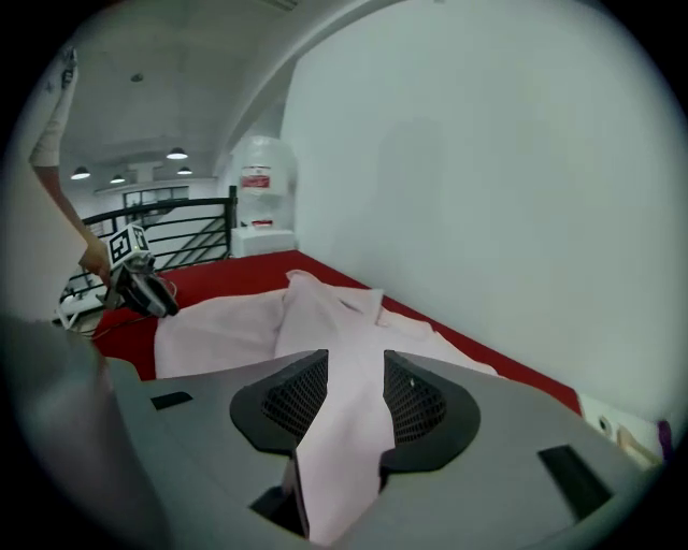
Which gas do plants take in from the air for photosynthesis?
Carbon dioxide.
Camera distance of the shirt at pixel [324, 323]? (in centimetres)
33.8 centimetres
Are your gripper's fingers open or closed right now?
They're open.
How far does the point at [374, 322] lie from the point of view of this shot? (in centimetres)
37.5 centimetres
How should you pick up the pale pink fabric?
Pinch an edge and lift gently.
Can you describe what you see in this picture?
A pale pink garment lies on a red surface beside a white wall, with a gripper in front and a person on the left holding another device.
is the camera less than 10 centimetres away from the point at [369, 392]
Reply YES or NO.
NO
